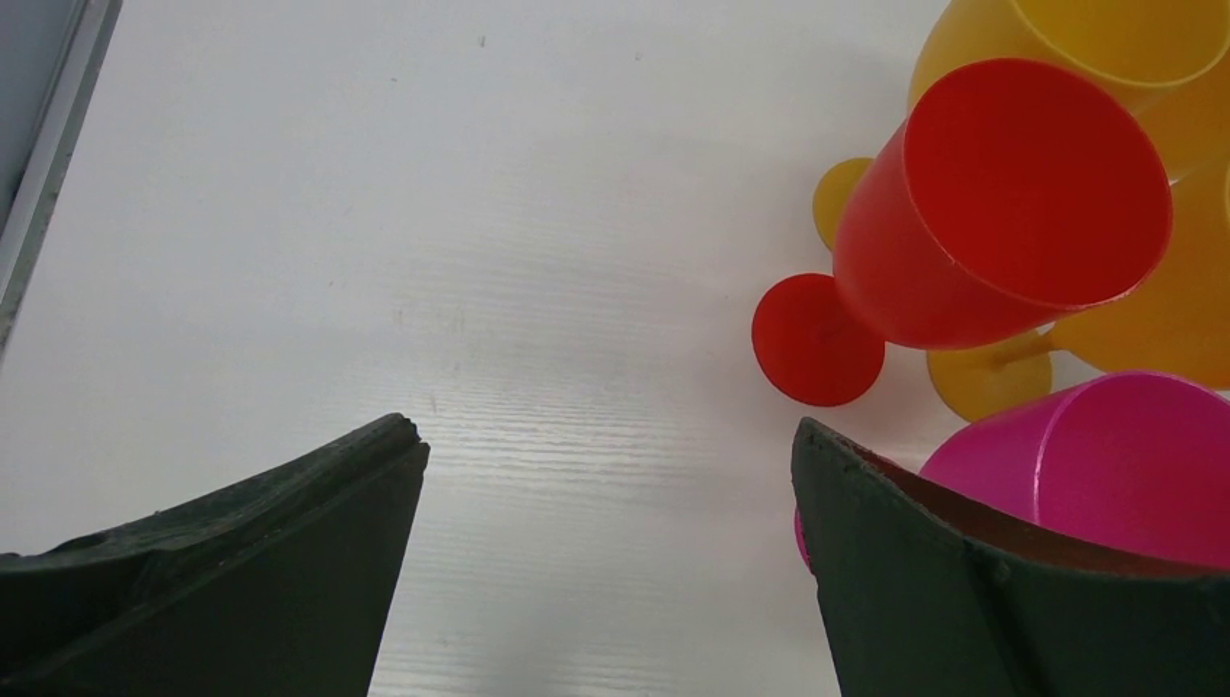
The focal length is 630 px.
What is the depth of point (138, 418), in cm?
29.0
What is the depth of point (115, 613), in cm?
6.2
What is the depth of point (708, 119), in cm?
36.9
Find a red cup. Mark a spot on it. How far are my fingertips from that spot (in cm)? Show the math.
Where the fingertips would meet: at (603, 425), depth ≈ 14.9 cm
Red cup: at (1005, 225), depth ≈ 21.9 cm
Forward = object depth - fingertip depth = 21.9 - 14.9 = 7.0 cm
Right of the fingertips ≈ 13.9 cm
Down from the fingertips ≈ -6.2 cm
Straight-line distance = √(forward² + right² + down²) = √(7.0² + 13.9² + (-6.2)²) = 16.8 cm
